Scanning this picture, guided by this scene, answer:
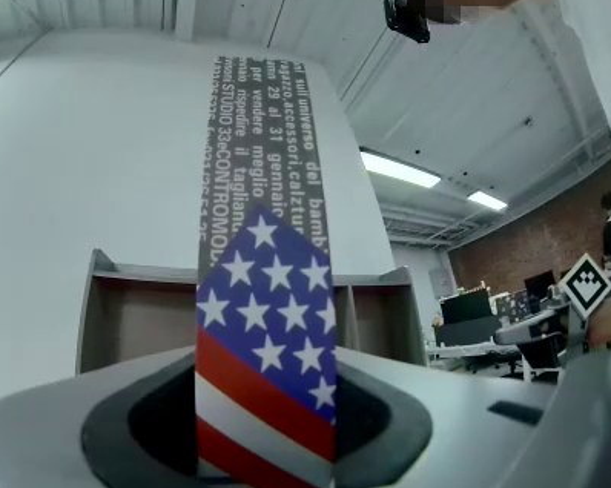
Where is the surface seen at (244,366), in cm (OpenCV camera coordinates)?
(-2.1, 4.5, 7.8)

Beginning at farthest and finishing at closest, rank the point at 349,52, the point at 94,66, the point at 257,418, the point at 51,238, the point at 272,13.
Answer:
the point at 349,52 > the point at 272,13 > the point at 94,66 > the point at 51,238 > the point at 257,418

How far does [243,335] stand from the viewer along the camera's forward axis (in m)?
0.080

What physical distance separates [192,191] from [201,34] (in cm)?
133.3

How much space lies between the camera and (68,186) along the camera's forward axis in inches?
19.17

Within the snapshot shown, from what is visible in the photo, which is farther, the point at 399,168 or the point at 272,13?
the point at 399,168

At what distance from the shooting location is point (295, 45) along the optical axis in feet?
4.379

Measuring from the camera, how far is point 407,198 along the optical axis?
348.6 cm

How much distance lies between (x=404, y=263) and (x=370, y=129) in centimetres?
328.5

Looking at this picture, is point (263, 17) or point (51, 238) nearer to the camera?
point (51, 238)

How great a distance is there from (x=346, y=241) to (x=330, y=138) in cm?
55.5

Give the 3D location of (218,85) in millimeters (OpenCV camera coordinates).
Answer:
(-42, -84, 100)

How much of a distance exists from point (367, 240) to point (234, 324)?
89.4cm

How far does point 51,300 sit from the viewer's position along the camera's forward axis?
382 millimetres

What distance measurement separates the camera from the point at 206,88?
2.941 ft

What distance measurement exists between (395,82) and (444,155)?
1423 mm

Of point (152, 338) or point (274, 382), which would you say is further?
point (152, 338)

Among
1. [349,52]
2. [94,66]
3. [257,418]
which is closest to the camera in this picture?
[257,418]

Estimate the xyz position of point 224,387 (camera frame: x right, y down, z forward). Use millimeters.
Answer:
(-27, 53, 74)

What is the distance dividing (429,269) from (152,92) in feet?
18.518

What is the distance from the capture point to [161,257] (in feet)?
1.872

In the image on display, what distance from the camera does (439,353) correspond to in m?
2.526

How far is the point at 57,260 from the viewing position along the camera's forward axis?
1.374ft
